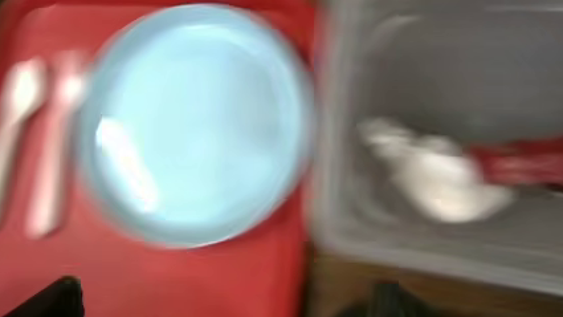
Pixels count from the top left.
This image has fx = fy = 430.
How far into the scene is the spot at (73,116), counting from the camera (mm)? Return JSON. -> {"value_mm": 344}
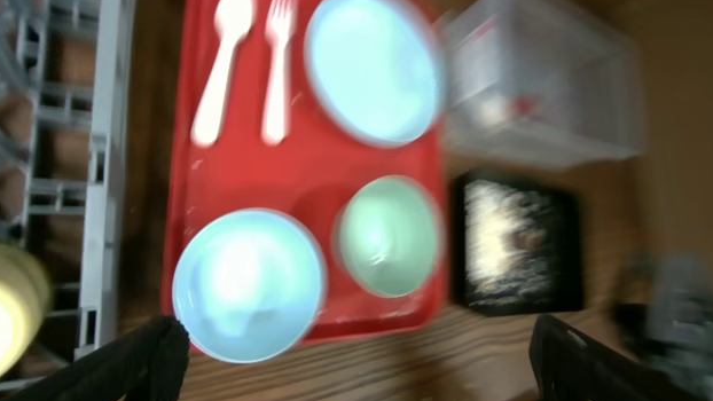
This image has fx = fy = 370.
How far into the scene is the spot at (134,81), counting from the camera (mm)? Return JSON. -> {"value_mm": 312}
